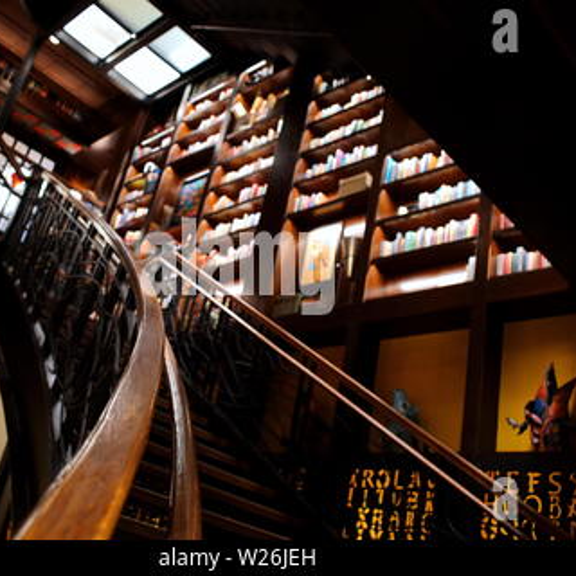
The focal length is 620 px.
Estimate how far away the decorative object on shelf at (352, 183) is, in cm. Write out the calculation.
Edge pixels: (337, 190), (372, 178)
Physical size ≈ 34.8 cm
Apparent size = √((372 − 337)² + (190 − 178)²) = 37 px
Depth = focal length × physical size ÷ apparent size = 620 × 34.8 ÷ 37 = 583.1 cm
